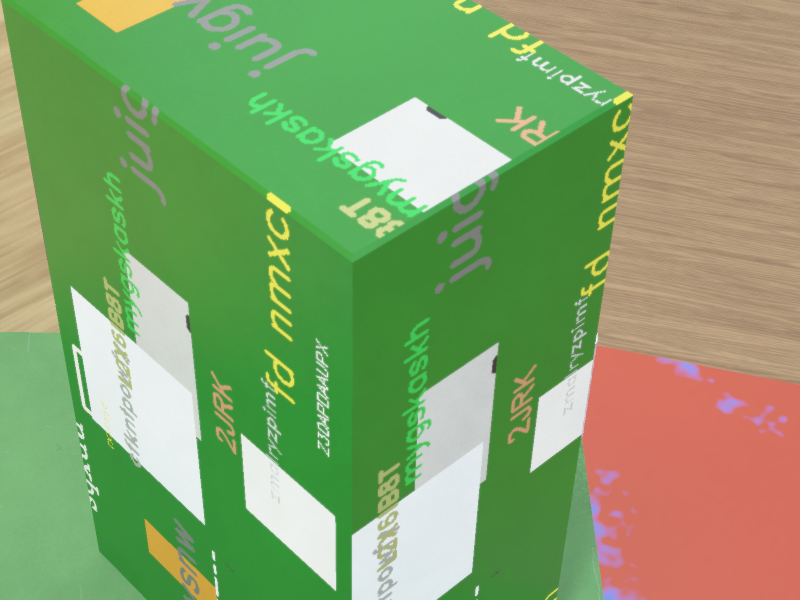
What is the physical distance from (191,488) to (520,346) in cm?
8.5

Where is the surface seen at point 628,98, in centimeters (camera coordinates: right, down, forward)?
(3.9, -3.5, 27.0)

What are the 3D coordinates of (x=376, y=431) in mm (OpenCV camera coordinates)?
(-4, 23, 269)

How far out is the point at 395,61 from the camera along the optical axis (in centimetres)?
27.5

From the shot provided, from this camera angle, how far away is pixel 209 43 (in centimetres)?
27.8

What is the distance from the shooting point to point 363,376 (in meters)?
0.257

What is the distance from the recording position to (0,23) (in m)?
0.469

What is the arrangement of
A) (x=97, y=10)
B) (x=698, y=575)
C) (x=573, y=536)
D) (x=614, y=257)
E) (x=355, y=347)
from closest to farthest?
(x=355, y=347)
(x=97, y=10)
(x=573, y=536)
(x=698, y=575)
(x=614, y=257)

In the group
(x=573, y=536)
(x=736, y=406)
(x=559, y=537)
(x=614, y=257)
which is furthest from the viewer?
(x=614, y=257)

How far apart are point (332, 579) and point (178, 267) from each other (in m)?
0.067

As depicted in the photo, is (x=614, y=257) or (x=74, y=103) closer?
(x=74, y=103)

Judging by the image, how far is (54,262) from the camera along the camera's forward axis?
33.0cm

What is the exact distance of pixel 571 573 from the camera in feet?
1.314

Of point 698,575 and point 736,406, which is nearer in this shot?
point 698,575

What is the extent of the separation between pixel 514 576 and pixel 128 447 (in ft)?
0.297

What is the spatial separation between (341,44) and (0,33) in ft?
0.737

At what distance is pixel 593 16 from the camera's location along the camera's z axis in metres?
2.312

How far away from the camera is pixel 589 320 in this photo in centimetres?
30.5

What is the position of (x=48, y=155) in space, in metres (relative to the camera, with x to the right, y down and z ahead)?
(-0.069, -0.028, 0.306)

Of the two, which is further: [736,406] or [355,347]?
[736,406]

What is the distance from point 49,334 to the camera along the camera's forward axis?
0.459m

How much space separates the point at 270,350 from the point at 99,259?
0.056m

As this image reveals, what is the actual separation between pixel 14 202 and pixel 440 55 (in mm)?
270
